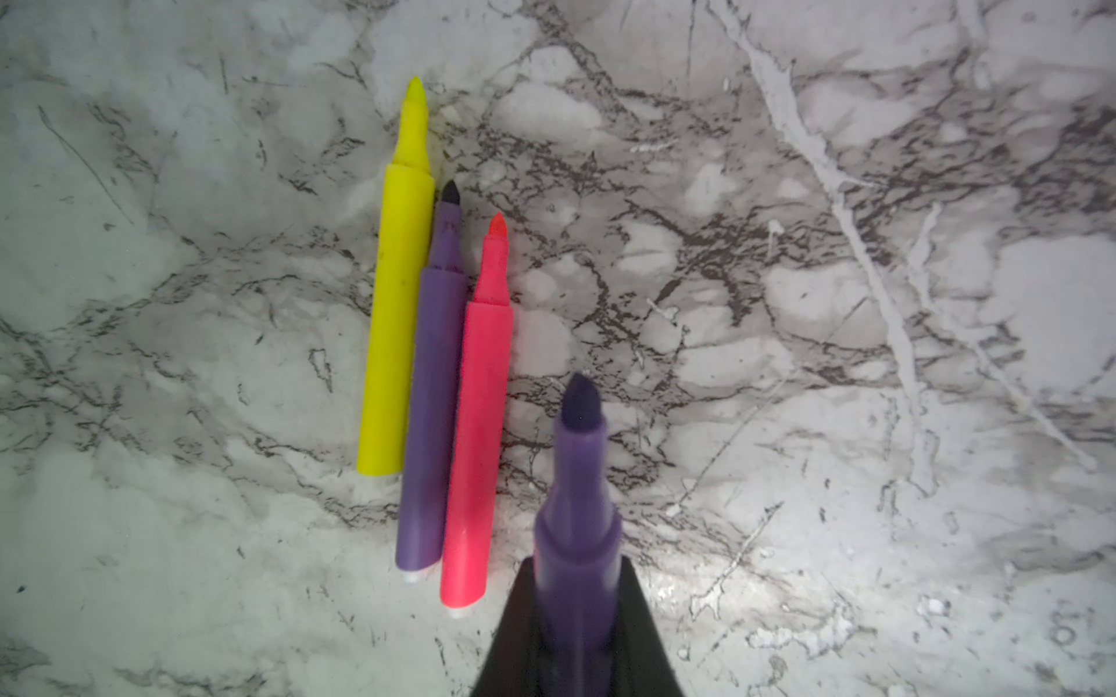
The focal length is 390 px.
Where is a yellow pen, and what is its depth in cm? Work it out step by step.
Position in the image: (396, 290)
Edge pixels: (375, 274), (419, 279)
Size in the image = √((419 - 375)² + (279 - 274)²) = 44 px
Physical size ≈ 1.3 cm
Depth = focal length · physical size / size in the image = 390 · 1.3 / 44 = 11.5 cm
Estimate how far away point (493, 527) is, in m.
0.14
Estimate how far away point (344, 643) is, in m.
0.15
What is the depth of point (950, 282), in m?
0.11
